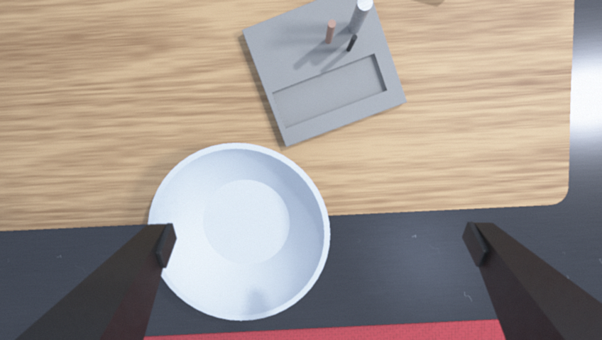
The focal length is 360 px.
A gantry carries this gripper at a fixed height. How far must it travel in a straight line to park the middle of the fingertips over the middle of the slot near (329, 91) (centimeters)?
7.0
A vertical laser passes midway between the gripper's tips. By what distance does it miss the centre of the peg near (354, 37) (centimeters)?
11.1
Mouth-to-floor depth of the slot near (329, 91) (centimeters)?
0.5
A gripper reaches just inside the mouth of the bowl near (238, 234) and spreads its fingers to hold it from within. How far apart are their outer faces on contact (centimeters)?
15.1
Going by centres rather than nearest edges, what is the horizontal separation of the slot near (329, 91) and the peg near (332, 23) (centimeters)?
4.5
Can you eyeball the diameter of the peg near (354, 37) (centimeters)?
0.4
